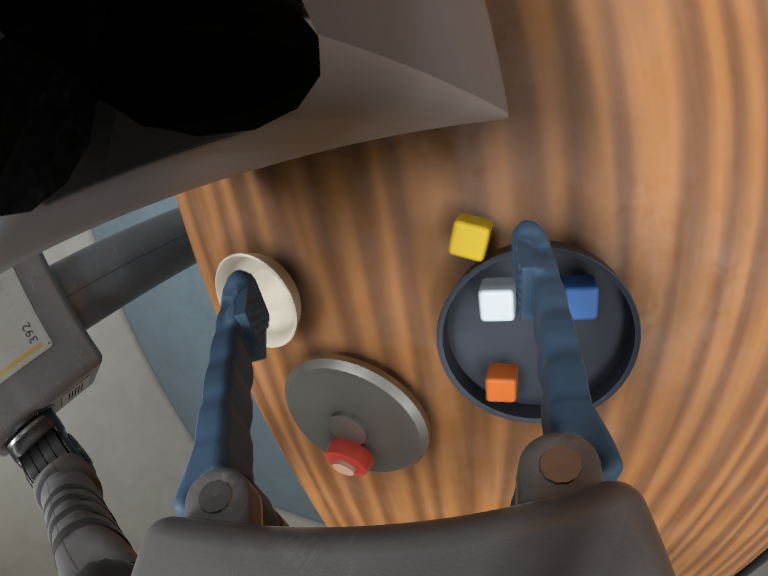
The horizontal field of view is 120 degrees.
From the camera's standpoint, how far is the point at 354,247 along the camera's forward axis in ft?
1.086

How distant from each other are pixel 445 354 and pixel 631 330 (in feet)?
0.545

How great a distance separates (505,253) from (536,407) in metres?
0.170

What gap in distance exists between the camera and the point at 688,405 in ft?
0.880

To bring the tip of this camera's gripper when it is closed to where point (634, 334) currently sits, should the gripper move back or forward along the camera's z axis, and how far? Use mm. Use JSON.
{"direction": "forward", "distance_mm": 69}

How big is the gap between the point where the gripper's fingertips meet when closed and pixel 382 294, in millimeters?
166

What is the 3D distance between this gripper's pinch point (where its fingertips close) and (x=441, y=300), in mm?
156

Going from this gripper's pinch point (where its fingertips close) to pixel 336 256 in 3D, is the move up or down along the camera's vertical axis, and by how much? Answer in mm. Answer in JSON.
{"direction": "up", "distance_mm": 22}

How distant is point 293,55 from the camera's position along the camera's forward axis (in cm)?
2.6

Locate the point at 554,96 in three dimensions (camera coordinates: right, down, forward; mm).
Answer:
(121, -136, 216)

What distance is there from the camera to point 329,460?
1.371 ft

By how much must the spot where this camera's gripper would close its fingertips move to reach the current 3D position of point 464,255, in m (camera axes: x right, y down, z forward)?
(0.060, -0.016, 0.090)

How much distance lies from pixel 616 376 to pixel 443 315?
6.60 inches

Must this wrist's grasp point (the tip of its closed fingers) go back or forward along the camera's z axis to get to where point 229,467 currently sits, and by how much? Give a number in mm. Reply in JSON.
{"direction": "back", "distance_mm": 94}

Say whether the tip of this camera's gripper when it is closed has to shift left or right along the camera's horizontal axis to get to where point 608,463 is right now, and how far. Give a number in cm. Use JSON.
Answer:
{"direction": "right", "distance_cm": 4.8}

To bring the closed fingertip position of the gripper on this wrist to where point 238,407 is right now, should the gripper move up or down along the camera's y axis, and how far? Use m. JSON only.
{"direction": "down", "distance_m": 0.047}

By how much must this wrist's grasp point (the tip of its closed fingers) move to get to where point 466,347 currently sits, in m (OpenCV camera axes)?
(0.076, 0.063, 0.153)

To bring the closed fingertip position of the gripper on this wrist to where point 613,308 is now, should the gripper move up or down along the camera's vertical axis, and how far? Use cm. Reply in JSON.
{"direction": "down", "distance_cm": 2.5}

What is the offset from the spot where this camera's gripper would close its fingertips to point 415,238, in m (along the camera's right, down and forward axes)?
(0.027, -0.034, 0.129)

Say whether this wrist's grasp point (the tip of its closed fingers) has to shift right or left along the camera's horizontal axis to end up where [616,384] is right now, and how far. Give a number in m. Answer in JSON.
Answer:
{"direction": "right", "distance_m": 0.202}
